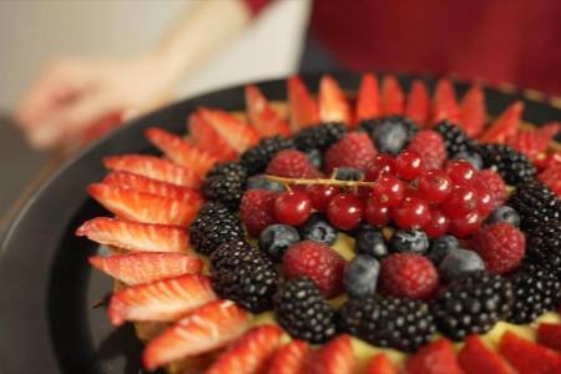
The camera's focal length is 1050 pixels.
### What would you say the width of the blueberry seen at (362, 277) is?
13 millimetres

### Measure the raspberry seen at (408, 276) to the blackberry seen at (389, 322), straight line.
17 millimetres

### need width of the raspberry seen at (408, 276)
16 millimetres

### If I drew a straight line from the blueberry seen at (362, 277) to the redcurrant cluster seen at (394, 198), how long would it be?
27 millimetres

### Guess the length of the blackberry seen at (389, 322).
27 millimetres

